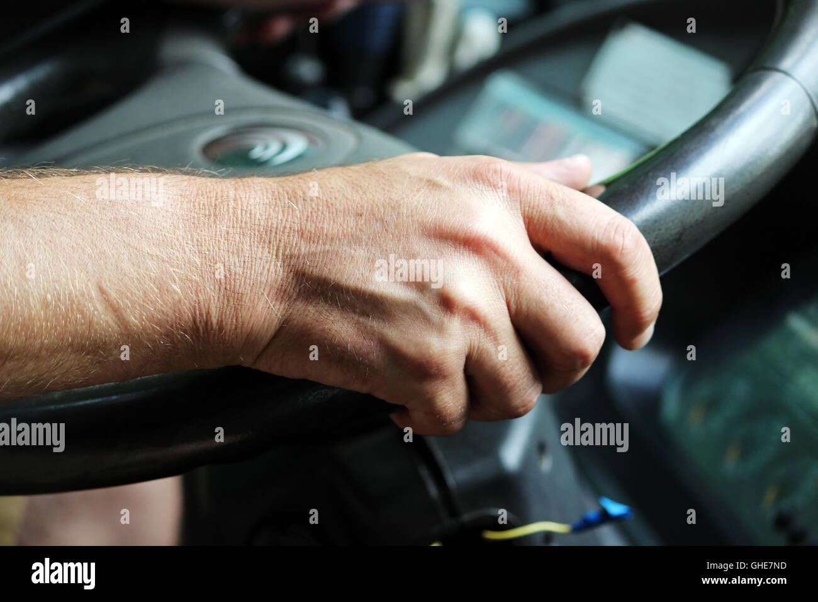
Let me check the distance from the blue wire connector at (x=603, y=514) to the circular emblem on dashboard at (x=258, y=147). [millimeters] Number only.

217

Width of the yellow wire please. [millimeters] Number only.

4

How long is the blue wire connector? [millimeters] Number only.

24

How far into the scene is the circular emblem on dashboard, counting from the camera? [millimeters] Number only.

510

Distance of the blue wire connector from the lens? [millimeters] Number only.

451

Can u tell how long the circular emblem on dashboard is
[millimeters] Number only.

50

